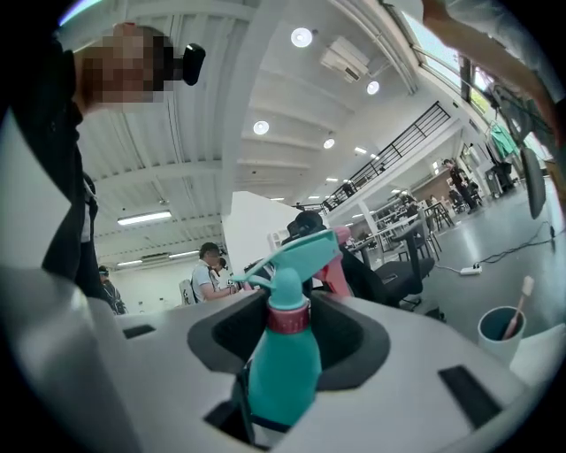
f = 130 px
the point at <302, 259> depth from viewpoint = 9 centimetres.
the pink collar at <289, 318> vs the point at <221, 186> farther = The point at <221, 186>.
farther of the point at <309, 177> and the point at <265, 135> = The point at <309, 177>.
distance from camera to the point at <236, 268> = 305 centimetres.
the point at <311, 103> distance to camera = 391 centimetres.
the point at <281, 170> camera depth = 662 centimetres.
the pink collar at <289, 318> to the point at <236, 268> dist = 337 centimetres.
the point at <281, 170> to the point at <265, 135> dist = 208 centimetres.
